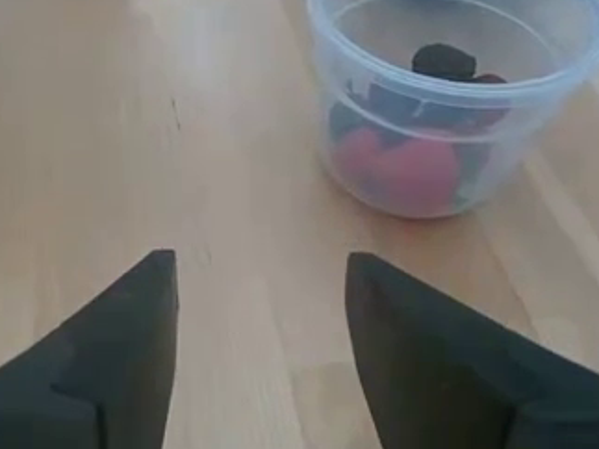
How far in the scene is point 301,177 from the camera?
278 mm

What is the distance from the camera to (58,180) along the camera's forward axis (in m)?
0.266

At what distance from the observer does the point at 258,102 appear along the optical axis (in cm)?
30.6

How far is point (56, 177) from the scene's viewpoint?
267mm

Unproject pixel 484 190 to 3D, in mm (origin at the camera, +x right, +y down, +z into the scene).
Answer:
(73, -14, 259)

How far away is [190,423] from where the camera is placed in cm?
20.6

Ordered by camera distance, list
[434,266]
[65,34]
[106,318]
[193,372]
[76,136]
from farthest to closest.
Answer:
1. [65,34]
2. [76,136]
3. [434,266]
4. [193,372]
5. [106,318]

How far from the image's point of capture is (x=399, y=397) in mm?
88

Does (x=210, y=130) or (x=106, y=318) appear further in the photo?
(x=210, y=130)

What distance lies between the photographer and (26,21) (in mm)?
338

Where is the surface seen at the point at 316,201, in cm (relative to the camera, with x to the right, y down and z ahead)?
(0.6, -1.0, 27.0)

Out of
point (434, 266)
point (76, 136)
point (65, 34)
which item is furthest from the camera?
point (65, 34)

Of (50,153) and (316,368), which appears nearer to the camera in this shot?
(316,368)

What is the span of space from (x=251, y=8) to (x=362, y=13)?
11.5cm

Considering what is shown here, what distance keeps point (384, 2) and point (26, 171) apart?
0.179 meters

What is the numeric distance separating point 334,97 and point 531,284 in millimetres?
105

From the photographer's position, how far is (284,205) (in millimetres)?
267

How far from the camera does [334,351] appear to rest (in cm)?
22.7

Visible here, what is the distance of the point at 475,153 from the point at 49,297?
170 mm

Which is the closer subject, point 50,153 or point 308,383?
point 308,383

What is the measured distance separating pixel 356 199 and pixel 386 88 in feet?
0.232

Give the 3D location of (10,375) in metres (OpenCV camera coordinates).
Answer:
(-0.030, 0.016, 0.060)

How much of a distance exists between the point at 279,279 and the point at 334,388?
48 mm
